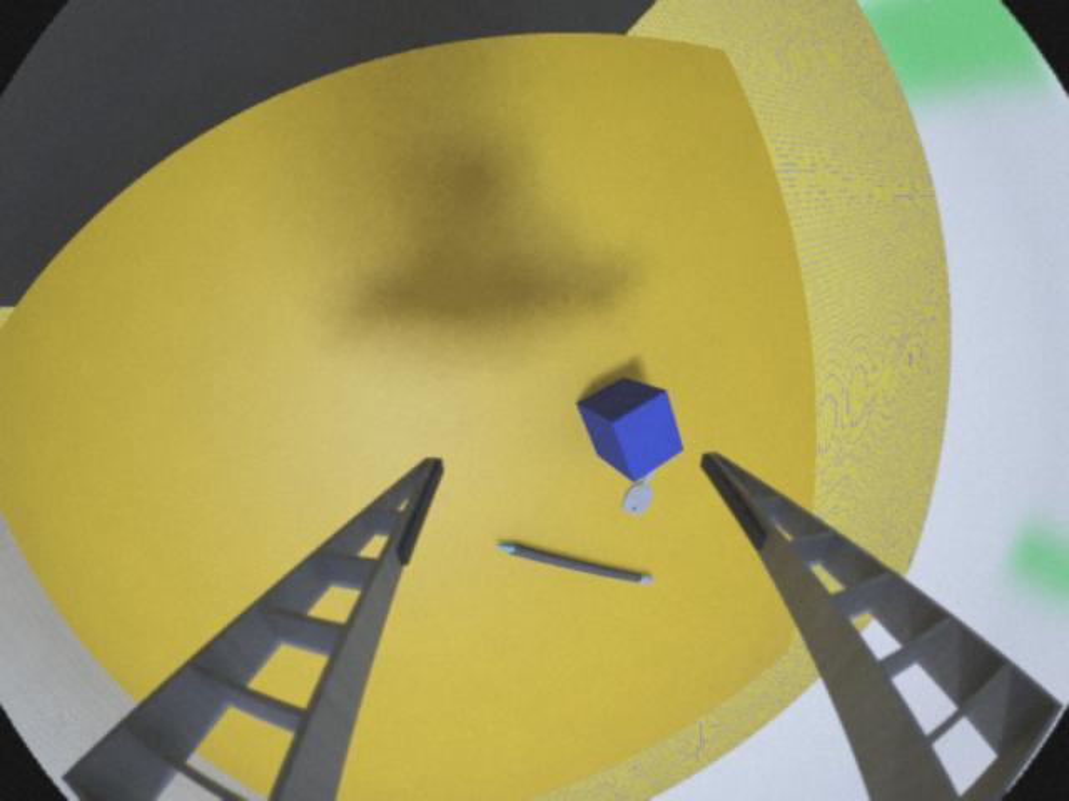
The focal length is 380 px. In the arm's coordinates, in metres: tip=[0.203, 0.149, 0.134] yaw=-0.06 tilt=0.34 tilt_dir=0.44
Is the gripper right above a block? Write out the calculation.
Block: at (632, 426)
Going straight down, the gripper lands at: (489, 385)
Error right in the image ~ 0.068 m
Error up in the image ~ -0.019 m
Image right, in the arm's axes = (cos(yaw), sin(yaw)) = (cos(-0.06), sin(-0.06)) = (0.998, -0.060)
Image up, in the arm's axes = (-sin(yaw), cos(yaw)) = (0.060, 0.998)
Move = error right * image right + error up * image up = 0.068 * (0.998, -0.060) + (-0.019) * (0.060, 0.998) = (0.067, -0.023) m
Goal = tip + move = (0.203, 0.149) + (0.067, -0.023) = (0.270, 0.126) m
Length of the move = sqrt(0.067**2 + (-0.023)**2) = 0.071 m
Lined up (within 0.02 m)? 0.071 >= 0.02, so no
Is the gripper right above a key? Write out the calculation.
Key: at (638, 496)
Going straight down, the gripper lands at: (489, 385)
Error right in the image ~ 0.108 m
Error up in the image ~ -0.092 m
Image right, in the arm's axes = (cos(yaw), sin(yaw)) = (cos(-0.06), sin(-0.06)) = (0.998, -0.060)
Image up, in the arm's axes = (-sin(yaw), cos(yaw)) = (0.060, 0.998)
Move = error right * image right + error up * image up = 0.108 * (0.998, -0.060) + (-0.092) * (0.060, 0.998) = (0.102, -0.098) m
Goal = tip + move = (0.203, 0.149) + (0.102, -0.098) = (0.305, 0.051) m
Length of the move = sqrt(0.102**2 + (-0.098)**2) = 0.141 m
Lined up (within 0.02 m)? 0.141 >= 0.02, so no
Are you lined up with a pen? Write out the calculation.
Pen: at (575, 563)
Going straight down, the gripper lands at: (489, 385)
Error right in the image ~ 0.055 m
Error up in the image ~ -0.137 m
Image right, in the arm's axes = (cos(yaw), sin(yaw)) = (cos(-0.06), sin(-0.06)) = (0.998, -0.060)
Image up, in the arm's axes = (-sin(yaw), cos(yaw)) = (0.060, 0.998)
Move = error right * image right + error up * image up = 0.055 * (0.998, -0.060) + (-0.137) * (0.060, 0.998) = (0.047, -0.140) m
Goal = tip + move = (0.203, 0.149) + (0.047, -0.140) = (0.250, 0.009) m
Length of the move = sqrt(0.047**2 + (-0.140)**2) = 0.148 m
Lined up (within 0.02 m)? 0.148 >= 0.02, so no
